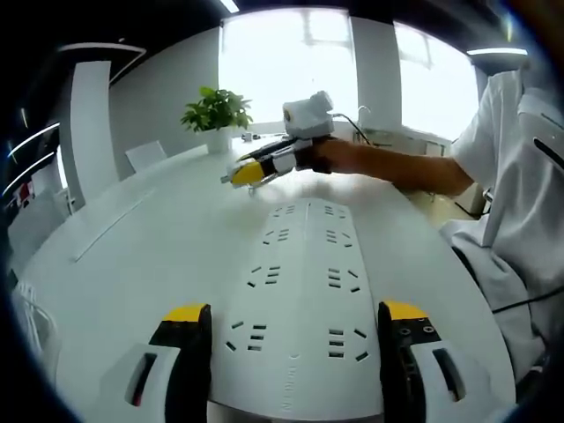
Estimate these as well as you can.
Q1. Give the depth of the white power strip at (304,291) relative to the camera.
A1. Looking through the camera, the white power strip at (304,291) is about 10.8 centimetres away.

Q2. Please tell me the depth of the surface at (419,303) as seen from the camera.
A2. From the viewpoint of this photo, the surface at (419,303) is 11.4 centimetres away.

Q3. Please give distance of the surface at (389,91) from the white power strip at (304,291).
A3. The segment joining the surface at (389,91) and the white power strip at (304,291) has a length of 265.7 centimetres.

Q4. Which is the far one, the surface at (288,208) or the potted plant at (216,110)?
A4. Comparing how far the surface at (288,208) and the potted plant at (216,110) are from the camera, the farther is the potted plant at (216,110).

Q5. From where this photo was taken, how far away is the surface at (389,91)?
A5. As far as I can tell, the surface at (389,91) is 172.7 centimetres from the camera.

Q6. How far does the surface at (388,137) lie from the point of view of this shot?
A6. As far as I can tell, the surface at (388,137) is 183.7 centimetres from the camera.

